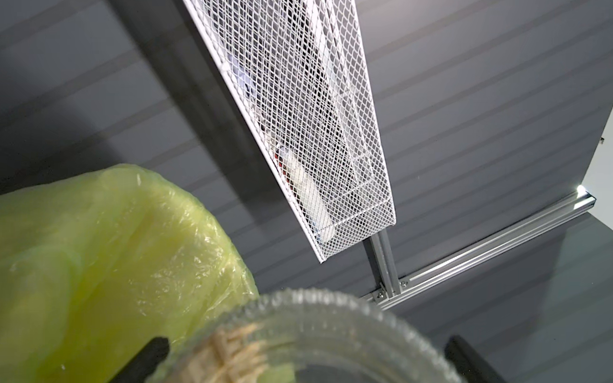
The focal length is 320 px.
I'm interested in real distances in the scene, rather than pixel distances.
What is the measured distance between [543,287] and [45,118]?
2.909ft

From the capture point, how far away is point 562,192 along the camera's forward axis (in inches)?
28.74

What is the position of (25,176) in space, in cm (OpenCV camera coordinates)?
(-32.6, -1.7, 36.9)

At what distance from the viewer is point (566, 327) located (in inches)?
24.84

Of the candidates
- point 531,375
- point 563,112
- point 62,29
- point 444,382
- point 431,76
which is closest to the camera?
point 444,382

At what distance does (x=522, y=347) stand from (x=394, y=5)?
2.083ft

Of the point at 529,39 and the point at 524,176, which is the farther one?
the point at 524,176

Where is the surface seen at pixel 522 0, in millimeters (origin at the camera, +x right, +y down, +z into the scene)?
(277, -231, 401)

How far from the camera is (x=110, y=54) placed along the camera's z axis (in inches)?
12.48

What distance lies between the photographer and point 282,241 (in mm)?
568

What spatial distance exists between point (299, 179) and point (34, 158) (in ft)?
0.986

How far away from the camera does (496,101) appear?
500 mm

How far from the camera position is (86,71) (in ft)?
1.051

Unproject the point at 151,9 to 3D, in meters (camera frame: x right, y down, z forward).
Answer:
(-0.152, -0.167, 0.303)

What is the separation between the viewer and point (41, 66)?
0.306m

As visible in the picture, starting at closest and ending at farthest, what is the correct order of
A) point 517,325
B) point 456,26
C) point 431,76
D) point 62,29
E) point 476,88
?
point 62,29, point 456,26, point 431,76, point 476,88, point 517,325

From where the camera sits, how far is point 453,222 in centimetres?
68.0

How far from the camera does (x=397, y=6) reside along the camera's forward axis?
36.4 cm

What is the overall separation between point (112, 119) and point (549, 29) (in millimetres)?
583

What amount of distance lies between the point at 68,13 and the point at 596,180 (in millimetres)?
1009

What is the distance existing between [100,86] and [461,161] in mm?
545

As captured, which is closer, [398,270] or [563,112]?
[563,112]

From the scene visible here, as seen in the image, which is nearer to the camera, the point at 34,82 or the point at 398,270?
the point at 34,82
